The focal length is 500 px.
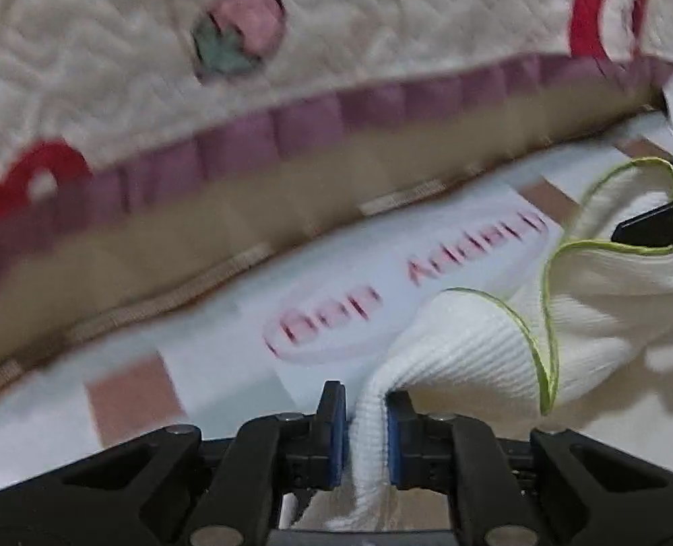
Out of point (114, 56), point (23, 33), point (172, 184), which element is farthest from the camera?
point (172, 184)

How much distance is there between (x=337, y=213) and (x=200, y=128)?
0.540 ft

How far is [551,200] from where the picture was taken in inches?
18.48

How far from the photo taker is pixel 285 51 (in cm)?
34.5

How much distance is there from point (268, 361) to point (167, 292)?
12.6 cm

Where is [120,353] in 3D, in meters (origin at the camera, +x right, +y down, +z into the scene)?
(-0.180, 0.066, 0.385)

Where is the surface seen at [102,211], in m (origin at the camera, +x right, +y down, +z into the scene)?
(-0.182, -0.048, 0.356)

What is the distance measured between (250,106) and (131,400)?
24.1 centimetres

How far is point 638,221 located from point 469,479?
0.578ft

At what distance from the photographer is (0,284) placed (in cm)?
34.7

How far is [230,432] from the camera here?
32.8cm

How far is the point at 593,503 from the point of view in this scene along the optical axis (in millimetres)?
61

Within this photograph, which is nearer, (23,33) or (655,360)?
(23,33)

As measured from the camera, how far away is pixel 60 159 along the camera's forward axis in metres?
0.315

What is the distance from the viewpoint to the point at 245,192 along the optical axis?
0.412 m

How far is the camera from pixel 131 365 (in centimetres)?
37.5

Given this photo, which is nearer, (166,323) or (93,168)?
(93,168)
